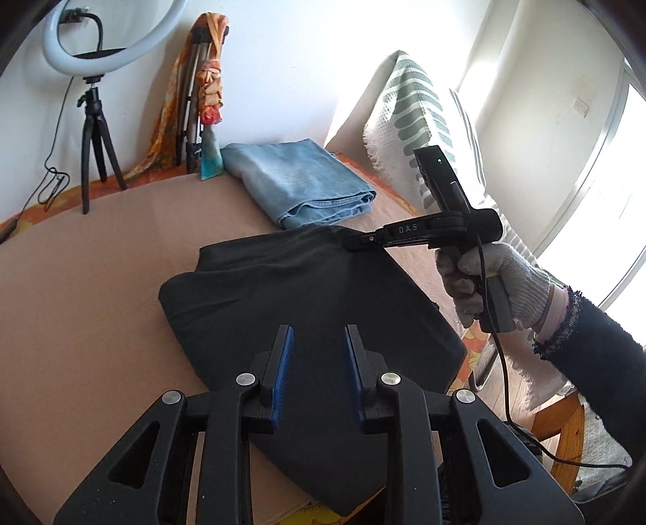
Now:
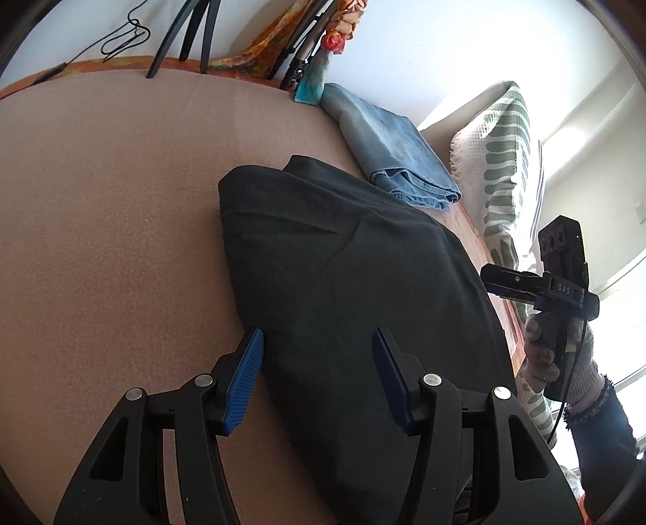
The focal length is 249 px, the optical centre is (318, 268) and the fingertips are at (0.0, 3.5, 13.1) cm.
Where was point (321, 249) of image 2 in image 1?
[235, 313]
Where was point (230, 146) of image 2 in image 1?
[161, 255]
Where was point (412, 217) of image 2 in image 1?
[309, 248]
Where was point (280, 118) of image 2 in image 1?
[193, 205]
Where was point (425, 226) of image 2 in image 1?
[320, 251]
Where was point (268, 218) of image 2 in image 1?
[191, 311]
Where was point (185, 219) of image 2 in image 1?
[146, 329]
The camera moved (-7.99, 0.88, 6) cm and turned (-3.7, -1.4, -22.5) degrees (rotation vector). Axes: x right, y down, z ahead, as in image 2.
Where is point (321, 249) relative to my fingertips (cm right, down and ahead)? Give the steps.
Same point in image 1: (235, 313)
Lens distortion: too large to triangulate
Estimated depth ≈ 15.3 cm
Right of the camera = (x - centre x) * depth / focal length = (321 - 318) * 15.3 / 249 = 0.2 cm
Down from the camera = (y - centre y) * depth / focal length = (249 - 268) * 15.3 / 249 = -1.2 cm
Offset = (right, down, depth) - fingertips = (0.2, -1.2, 15.3) - (0.0, 3.5, 13.1) = (0.2, -4.7, 2.2) cm
Is that point where the fingertips would close? no
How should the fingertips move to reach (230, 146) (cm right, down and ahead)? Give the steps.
Same point in image 1: (161, 255)
Lens distortion: too large to triangulate
Estimated depth ≈ 19.4 cm
Right of the camera ≈ -7.9 cm
Down from the camera ≈ -10.9 cm
Offset = (right, down, depth) - fingertips = (-7.9, -10.9, 19.4) - (0.0, 3.5, 13.1) = (-7.9, -14.4, 6.3) cm
Is that point where the fingertips would close? no
